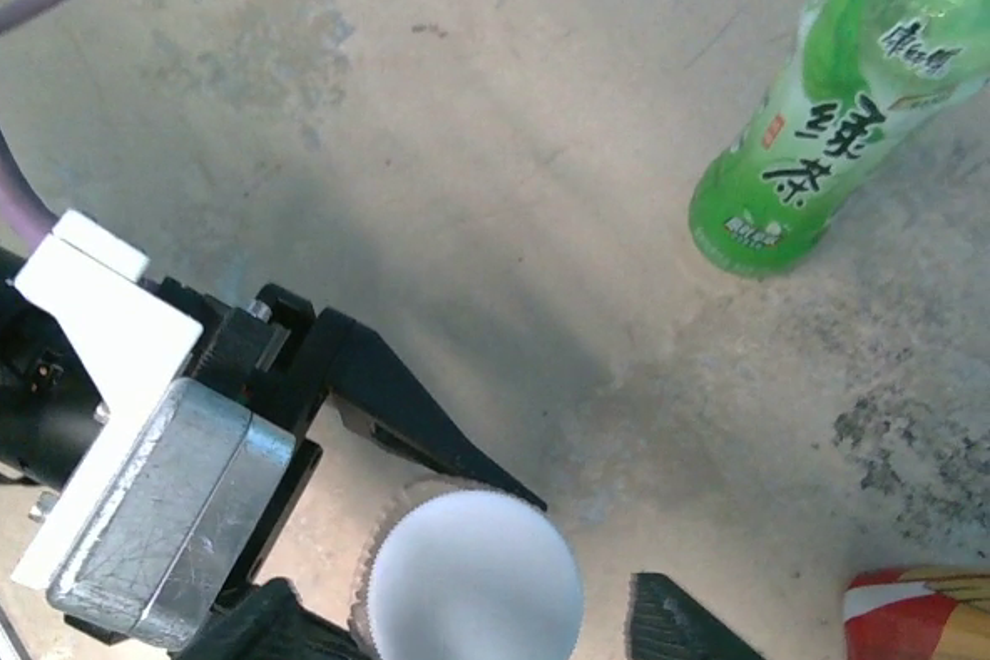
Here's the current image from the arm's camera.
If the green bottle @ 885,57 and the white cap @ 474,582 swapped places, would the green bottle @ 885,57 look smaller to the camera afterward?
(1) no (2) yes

1

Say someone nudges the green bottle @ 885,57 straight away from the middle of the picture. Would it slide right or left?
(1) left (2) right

2

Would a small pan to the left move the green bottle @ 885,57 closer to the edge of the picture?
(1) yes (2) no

1

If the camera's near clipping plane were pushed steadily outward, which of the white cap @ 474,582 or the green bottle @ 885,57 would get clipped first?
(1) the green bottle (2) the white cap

2

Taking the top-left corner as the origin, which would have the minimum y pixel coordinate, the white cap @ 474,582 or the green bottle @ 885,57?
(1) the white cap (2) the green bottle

2

